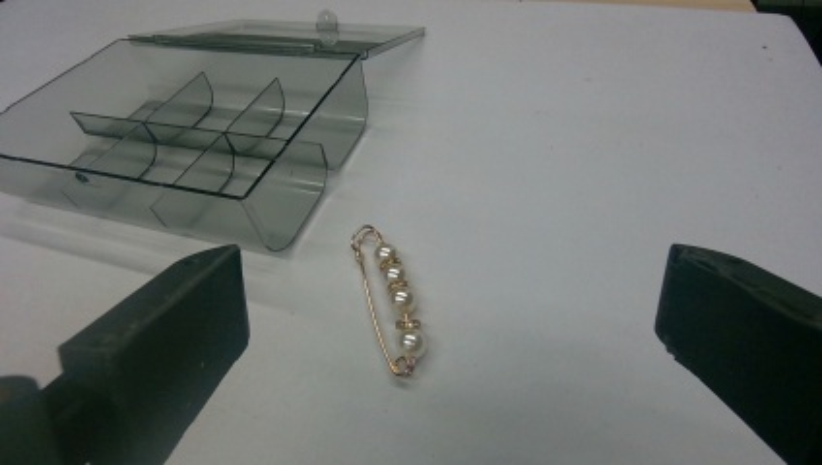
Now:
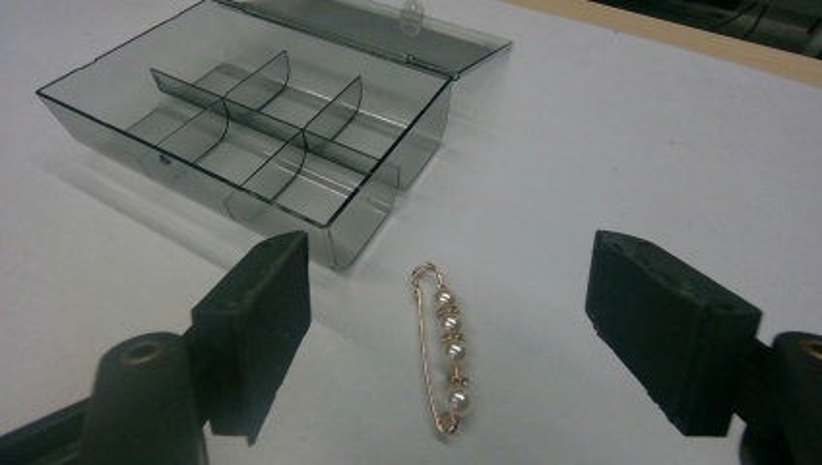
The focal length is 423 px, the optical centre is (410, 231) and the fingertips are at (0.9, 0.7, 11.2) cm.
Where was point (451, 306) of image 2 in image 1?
[393, 258]
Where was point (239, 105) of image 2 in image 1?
[161, 125]
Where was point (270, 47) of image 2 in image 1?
[190, 74]
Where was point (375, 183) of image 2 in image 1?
[299, 164]
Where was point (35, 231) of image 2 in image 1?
out of view
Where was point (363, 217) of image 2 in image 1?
[295, 199]
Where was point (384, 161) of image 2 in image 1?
[297, 137]
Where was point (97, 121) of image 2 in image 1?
[10, 157]
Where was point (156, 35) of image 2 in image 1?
[70, 80]
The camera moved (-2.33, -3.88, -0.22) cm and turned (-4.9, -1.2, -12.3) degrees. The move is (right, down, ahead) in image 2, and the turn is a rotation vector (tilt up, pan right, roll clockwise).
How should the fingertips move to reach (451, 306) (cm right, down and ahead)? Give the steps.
In image 1: (393, 258)
Lens distortion: small
Corrected for the turn = (393, 258) rotated by (4.9, 1.2, 12.3) degrees = (400, 219)
Shift in y = 219 - 306 = -87 px
Pixels from centre = 219 - 231 = -12 px
Depth = (focal length × move down - pixels from centre × move ahead) / shift = (423 × (-3.88) - (-12) × (-0.22)) / (-87) = (-1641.24 - 2.64) / (-87) = -1643.88 / (-87) = 18.9 cm
Right of the camera = (x - centre x) × depth / focal length = (451 - 410) × 18.9 / 423 = 1.8 cm
Down from the camera = (y - centre y) × depth / focal length = (306 - 231) × 18.9 / 423 = 3.4 cm
Offset = (right, down, depth) - fingertips = (1.8, 3.4, 18.9) - (0.9, 0.7, 11.2) = (0.9, 2.7, 7.7) cm
Between the fingers? no
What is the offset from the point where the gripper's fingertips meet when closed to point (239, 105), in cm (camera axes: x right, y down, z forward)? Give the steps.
In image 1: (161, 125)
Lens distortion: small
Corrected for the turn = (161, 125) rotated by (4.9, 1.2, 12.3) degrees = (198, 36)
Shift in y = 36 - 105 = -69 px
Pixels from centre = 36 - 231 = -195 px
Depth = (focal length × move down - pixels from centre × move ahead) / shift = (423 × (-3.88) - (-195) × (-0.22)) / (-69) = (-1641.24 - 42.9) / (-69) = -1684.14 / (-69) = 24.4 cm
Right of the camera = (x - centre x) × depth / focal length = (239 - 410) × 24.4 / 423 = -9.9 cm
Down from the camera = (y - centre y) × depth / focal length = (105 - 231) × 24.4 / 423 = -7.3 cm
Offset = (right, down, depth) - fingertips = (-9.9, -7.3, 24.4) - (0.9, 0.7, 11.2) = (-10.8, -8.0, 13.2) cm
Between the fingers? no
